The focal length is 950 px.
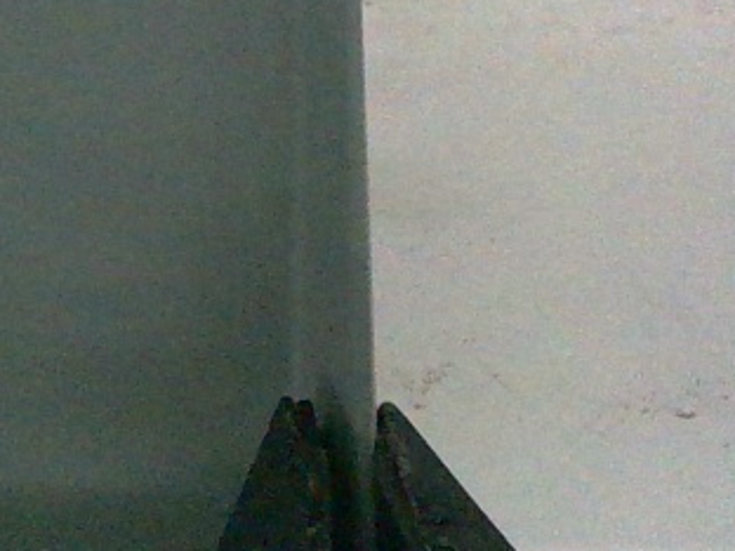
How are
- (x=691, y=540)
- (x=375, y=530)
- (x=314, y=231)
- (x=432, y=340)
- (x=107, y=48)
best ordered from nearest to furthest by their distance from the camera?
1. (x=375, y=530)
2. (x=314, y=231)
3. (x=107, y=48)
4. (x=691, y=540)
5. (x=432, y=340)

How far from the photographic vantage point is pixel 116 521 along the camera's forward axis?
0.10m

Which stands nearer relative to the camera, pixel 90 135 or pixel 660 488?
pixel 90 135

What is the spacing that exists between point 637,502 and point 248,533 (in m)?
0.16

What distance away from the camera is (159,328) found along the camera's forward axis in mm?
113

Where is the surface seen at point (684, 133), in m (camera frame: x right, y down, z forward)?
(0.092, -0.042, 0.287)

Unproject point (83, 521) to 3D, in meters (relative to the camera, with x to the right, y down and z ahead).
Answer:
(-0.031, 0.027, 0.102)

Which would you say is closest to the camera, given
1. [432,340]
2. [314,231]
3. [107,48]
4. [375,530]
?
[375,530]

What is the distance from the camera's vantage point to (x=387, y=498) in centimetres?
8.4

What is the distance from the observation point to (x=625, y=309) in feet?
0.83

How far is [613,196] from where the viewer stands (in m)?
0.27

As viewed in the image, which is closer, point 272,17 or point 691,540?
point 272,17

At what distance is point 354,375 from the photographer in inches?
3.89

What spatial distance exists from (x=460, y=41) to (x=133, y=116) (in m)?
0.20

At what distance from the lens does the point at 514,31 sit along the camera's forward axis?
315 millimetres

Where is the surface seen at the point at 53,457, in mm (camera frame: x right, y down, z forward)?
(-36, 21, 106)

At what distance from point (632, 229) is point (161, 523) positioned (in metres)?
0.19

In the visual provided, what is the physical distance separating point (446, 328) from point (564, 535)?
0.191ft

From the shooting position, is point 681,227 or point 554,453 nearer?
point 554,453

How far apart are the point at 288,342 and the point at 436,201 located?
169mm

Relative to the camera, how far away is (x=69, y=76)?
0.442 ft

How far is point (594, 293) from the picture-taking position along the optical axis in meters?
0.26

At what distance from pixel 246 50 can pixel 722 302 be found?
0.16 metres
